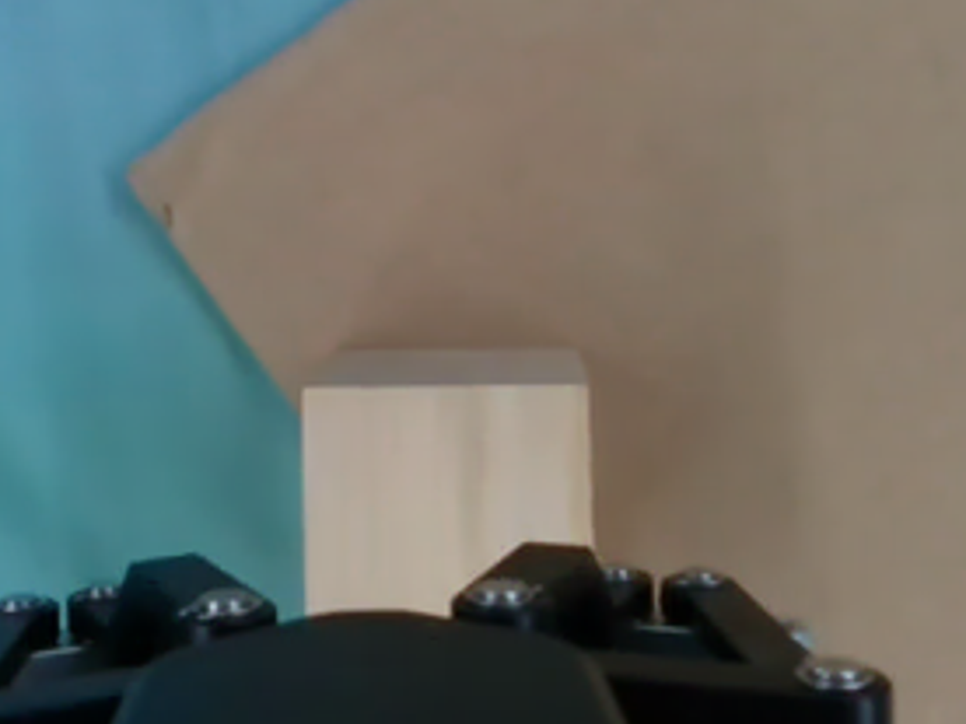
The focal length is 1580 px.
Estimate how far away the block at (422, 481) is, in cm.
32.3
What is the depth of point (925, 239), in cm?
37.5
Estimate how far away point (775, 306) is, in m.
0.378
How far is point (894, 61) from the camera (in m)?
0.375
